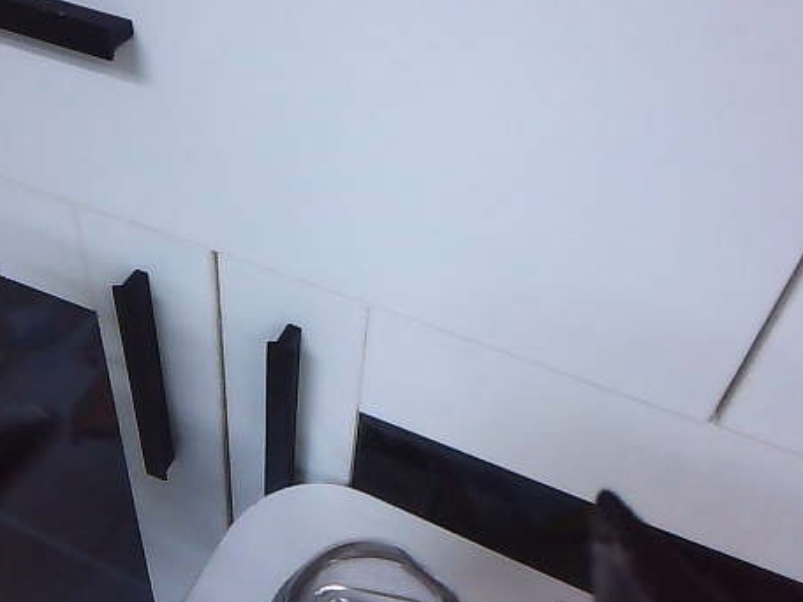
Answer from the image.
Input: If the camera image were accidentally flipped horizontally twice, which side of the gripper would the black drawer handle seen at (x=132, y=296) be on, right or left?
Output: left
Input: Drag the black drawer handle seen at (x=132, y=296) horizontally toward the nearest side edge of the frame. Which of its sides is at the front, left or right?
Output: left
Input: If the camera were level and pointing due north, would the horizontal black bar seen at (x=69, y=25) be toward the west or east?
Output: west
